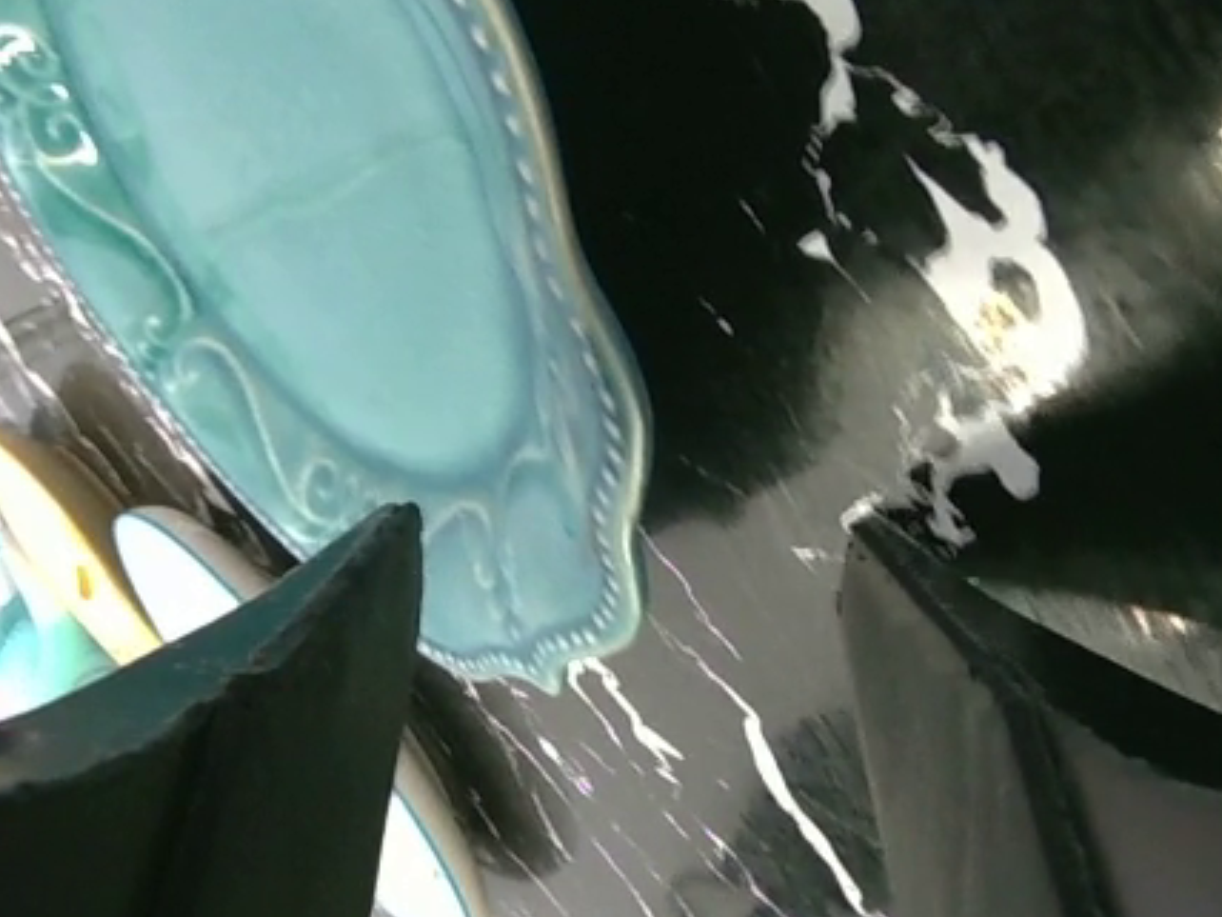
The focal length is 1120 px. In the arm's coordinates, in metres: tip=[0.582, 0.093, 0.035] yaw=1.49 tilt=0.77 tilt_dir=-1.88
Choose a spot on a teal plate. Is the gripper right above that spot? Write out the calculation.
Teal plate: at (235, 55)
Going straight down, the gripper lands at: (623, 529)
Offset right in the picture ≈ -0.096 m
Offset up in the picture ≈ 0.034 m
Picture right, in the arm's axes = (cos(yaw), sin(yaw)) = (cos(1.49), sin(1.49)) = (0.081, 0.997)
Picture up, in the arm's axes = (-sin(yaw), cos(yaw)) = (-0.997, 0.081)
Move = offset right × picture right + offset up × picture up = -0.096 × (0.081, 0.997) + 0.034 × (-0.997, 0.081) = (-0.042, -0.093) m
New position = tip + move = (0.582, 0.093) + (-0.042, -0.093) = (0.540, 0.000) m
Distance to move = √((-0.042)² + (-0.093)²) = 0.102 m
Lined up (within 0.02 m)? 0.102 ≥ 0.02, so no
